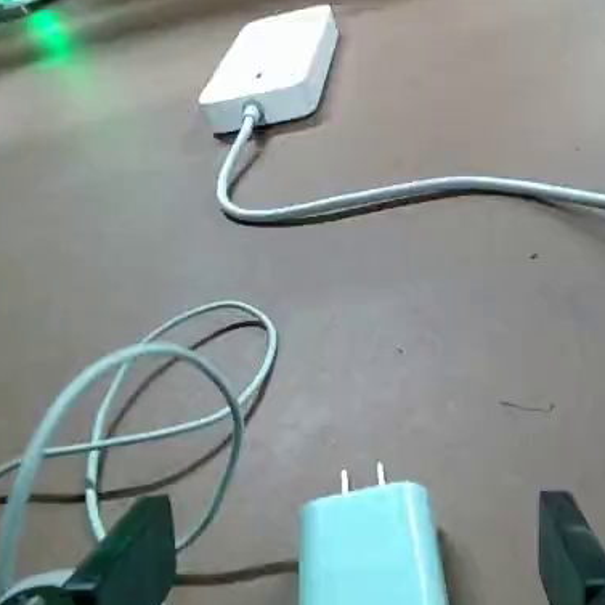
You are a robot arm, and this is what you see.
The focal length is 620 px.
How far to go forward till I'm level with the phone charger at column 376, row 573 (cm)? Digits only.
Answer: 1.6
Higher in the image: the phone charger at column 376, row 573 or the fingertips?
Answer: The fingertips
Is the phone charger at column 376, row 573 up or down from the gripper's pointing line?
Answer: down
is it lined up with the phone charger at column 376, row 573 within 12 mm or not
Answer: No
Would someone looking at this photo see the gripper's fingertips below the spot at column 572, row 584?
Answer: No
